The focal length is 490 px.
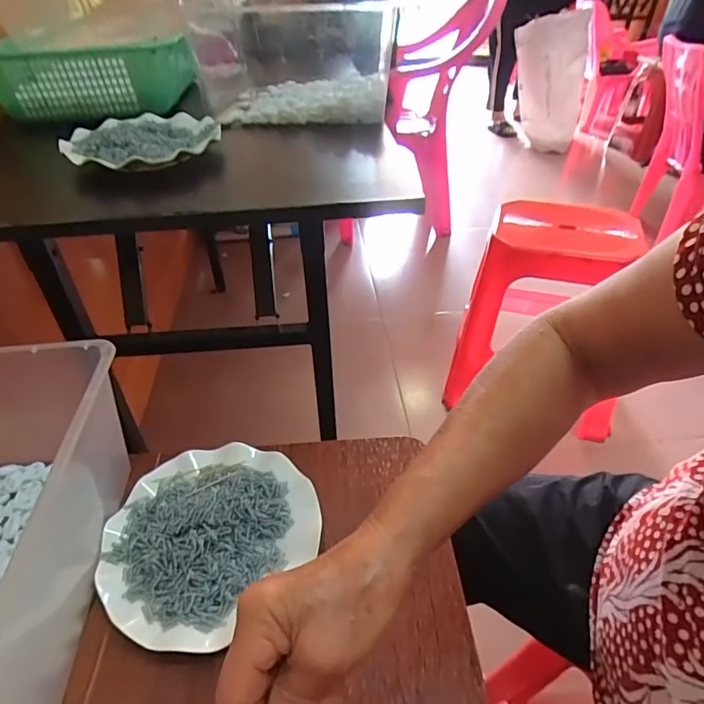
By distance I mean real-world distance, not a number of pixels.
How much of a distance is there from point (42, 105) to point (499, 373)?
0.799 m

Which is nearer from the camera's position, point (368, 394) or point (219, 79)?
point (219, 79)

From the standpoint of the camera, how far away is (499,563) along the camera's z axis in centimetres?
47.0

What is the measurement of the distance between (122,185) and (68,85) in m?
0.291

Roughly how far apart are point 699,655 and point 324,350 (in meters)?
0.596

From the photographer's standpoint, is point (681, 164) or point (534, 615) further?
point (681, 164)

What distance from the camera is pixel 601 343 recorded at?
1.002 ft

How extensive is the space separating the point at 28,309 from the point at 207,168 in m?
0.312

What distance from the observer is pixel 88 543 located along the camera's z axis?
0.423 m

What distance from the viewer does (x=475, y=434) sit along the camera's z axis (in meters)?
0.297

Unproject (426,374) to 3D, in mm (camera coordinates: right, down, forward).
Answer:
(289, 86, 1886)

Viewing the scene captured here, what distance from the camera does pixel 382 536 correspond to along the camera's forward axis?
0.844 ft

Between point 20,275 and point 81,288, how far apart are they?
2.92 inches

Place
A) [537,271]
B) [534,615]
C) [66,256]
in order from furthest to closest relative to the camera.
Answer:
[537,271]
[66,256]
[534,615]

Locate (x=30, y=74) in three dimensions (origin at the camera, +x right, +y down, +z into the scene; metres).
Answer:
(-0.461, -0.398, 0.700)

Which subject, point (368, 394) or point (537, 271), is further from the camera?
point (368, 394)

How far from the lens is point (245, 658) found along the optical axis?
23.2 centimetres

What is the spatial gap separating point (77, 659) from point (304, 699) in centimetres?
24.0

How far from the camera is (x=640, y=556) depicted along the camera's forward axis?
12.26 inches

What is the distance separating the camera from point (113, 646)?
1.222ft

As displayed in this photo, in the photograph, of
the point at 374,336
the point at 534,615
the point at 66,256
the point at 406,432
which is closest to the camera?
the point at 534,615

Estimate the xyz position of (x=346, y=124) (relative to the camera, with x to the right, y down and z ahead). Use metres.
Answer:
(-0.008, -0.332, 0.712)

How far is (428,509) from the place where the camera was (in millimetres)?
266
